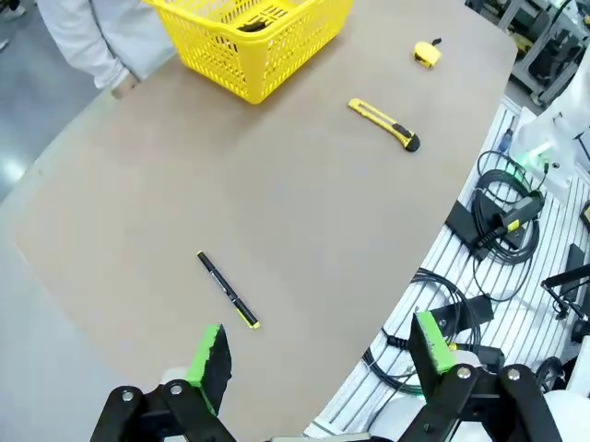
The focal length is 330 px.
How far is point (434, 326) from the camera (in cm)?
11.7
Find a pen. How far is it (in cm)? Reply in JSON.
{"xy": [228, 290], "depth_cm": 44.4}
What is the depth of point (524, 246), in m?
0.661
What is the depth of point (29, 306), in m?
1.185
